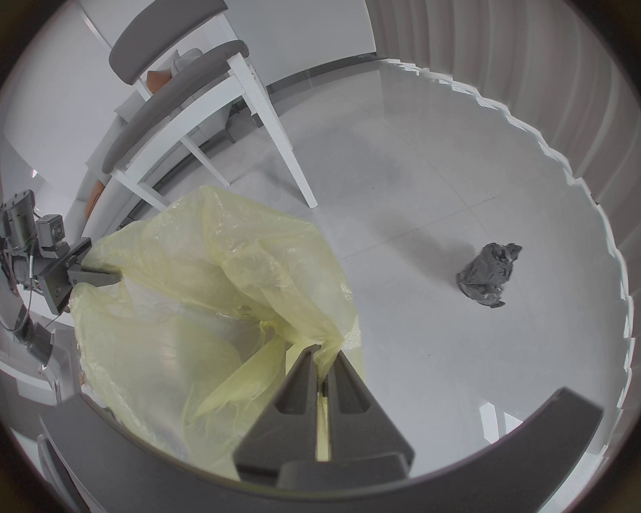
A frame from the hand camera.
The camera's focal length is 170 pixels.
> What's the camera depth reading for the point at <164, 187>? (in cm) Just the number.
116
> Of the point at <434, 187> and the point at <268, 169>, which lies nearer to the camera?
point at <434, 187>
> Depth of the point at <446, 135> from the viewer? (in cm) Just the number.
51
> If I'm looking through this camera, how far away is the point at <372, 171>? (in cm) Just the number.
52
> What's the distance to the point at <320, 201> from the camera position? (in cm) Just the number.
53
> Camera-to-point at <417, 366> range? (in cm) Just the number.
30
